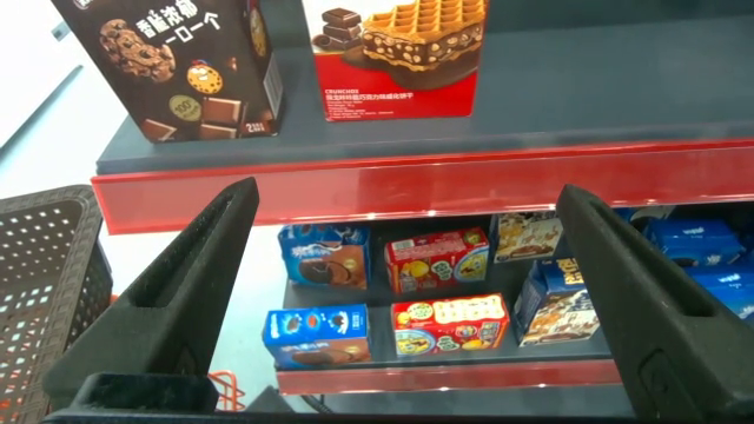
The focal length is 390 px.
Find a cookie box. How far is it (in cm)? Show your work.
Position in the image: (462, 323)
Endpoints: (394, 330), (509, 320)
Size in pixels = √((509 - 394)² + (330 - 320)²) = 115 px
Actual size ≈ 12.9 cm
Distance from the camera = focal length · actual size / size in pixels = 390 · 12.9 / 115 = 43.7 cm
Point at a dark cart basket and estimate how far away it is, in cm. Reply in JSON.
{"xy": [40, 254], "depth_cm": 34.5}
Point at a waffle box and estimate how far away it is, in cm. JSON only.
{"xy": [182, 54], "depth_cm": 18.9}
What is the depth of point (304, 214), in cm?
22.7
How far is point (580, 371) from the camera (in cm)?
46.0
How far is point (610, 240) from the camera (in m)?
0.098
